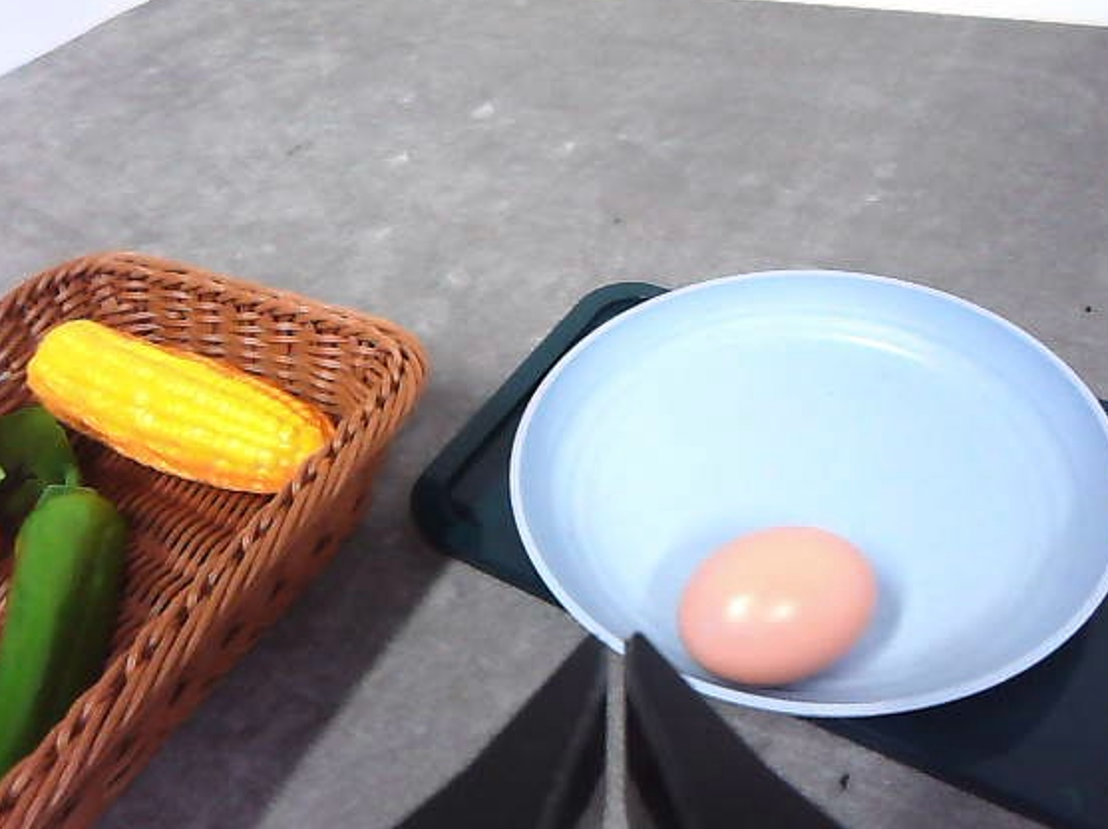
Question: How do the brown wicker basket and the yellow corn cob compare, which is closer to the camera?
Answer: The brown wicker basket.

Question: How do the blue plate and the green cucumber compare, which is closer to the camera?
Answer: The green cucumber.

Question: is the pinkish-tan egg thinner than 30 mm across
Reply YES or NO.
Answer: NO.

